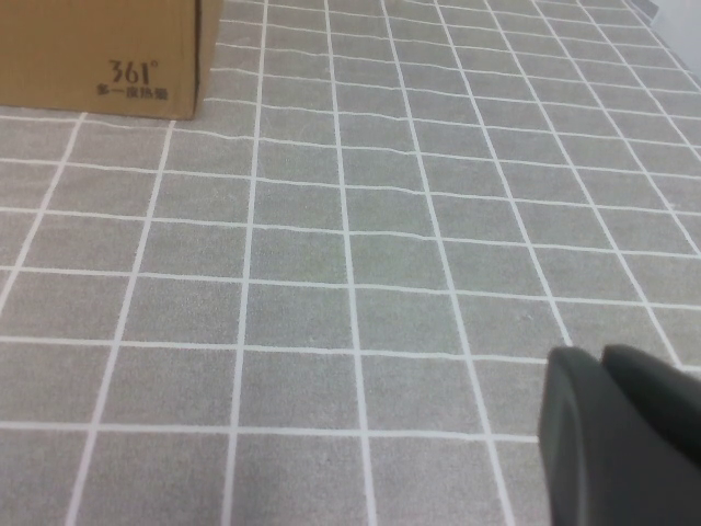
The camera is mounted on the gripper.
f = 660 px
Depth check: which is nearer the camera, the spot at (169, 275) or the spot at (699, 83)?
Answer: the spot at (169, 275)
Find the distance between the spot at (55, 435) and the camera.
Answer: about 27.5 cm
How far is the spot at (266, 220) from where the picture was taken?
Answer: about 39.7 cm
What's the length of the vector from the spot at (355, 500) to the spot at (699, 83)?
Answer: about 58.5 cm
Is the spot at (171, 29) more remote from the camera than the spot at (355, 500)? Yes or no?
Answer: yes
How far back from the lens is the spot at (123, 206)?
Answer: about 38.7 cm
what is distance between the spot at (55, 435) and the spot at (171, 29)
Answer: about 25.8 cm
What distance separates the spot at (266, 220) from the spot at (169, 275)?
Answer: about 7.3 cm
